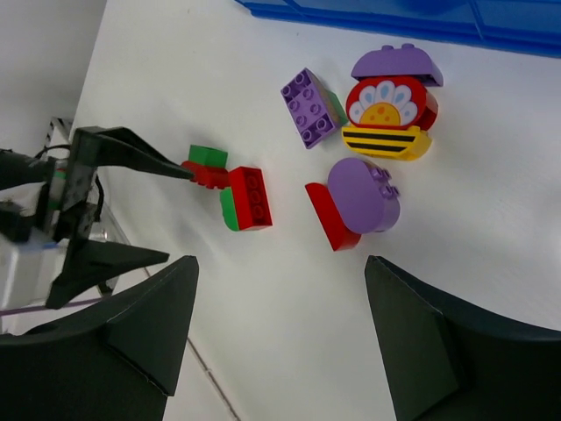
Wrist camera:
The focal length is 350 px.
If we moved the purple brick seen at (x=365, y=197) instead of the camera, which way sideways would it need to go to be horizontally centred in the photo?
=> left
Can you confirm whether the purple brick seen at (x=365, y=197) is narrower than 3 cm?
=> no
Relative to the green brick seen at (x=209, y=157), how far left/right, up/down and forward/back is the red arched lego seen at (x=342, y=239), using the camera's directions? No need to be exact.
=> 13 cm right, 8 cm down and 11 cm back
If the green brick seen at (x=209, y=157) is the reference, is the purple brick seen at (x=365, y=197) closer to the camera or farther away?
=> closer
